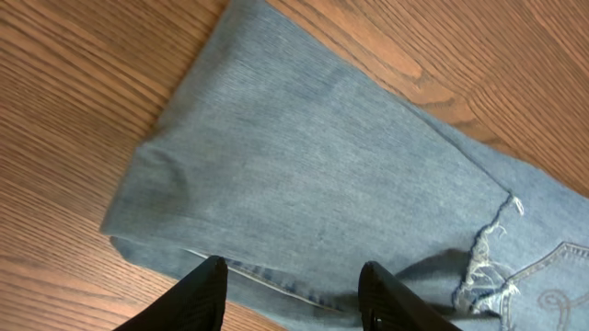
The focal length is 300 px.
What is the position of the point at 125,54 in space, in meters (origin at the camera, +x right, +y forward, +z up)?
(-0.111, 0.193, 0.073)

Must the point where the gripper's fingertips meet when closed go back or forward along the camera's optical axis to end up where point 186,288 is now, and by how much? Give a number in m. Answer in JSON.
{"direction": "back", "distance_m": 0.026}

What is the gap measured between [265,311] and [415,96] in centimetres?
22.1

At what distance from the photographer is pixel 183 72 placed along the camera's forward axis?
203 mm

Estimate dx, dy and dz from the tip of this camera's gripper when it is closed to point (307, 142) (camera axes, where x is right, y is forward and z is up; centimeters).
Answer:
(1.1, 13.7, 5.2)

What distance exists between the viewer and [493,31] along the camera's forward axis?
9.33 inches

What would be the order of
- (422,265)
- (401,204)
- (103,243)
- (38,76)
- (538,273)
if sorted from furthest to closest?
(538,273) → (422,265) → (401,204) → (103,243) → (38,76)

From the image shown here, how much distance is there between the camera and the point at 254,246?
0.801 feet

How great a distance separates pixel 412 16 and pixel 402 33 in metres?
0.014

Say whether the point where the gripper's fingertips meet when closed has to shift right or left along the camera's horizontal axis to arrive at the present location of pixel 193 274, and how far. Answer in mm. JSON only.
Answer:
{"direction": "left", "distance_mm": 26}

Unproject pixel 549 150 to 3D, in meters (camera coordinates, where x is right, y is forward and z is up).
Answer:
(0.239, 0.278, 0.015)

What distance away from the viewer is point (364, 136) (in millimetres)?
240

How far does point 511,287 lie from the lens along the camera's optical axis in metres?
0.314

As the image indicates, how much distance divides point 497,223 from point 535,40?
16.6 centimetres

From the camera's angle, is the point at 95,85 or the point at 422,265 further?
the point at 422,265

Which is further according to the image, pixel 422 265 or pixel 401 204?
pixel 422 265

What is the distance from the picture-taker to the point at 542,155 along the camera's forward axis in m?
0.278

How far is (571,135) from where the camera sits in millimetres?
278

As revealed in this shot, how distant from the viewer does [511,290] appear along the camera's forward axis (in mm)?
315

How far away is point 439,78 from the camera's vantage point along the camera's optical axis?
0.239 meters

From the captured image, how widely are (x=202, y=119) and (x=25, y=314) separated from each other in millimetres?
201

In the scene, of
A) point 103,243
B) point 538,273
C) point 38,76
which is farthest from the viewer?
point 538,273

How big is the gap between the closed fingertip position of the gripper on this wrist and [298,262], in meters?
0.169

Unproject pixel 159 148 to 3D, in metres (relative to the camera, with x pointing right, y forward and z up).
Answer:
(-0.097, 0.212, 0.013)

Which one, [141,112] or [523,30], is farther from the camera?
[523,30]

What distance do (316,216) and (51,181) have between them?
0.193 metres

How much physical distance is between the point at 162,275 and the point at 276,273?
0.302 feet
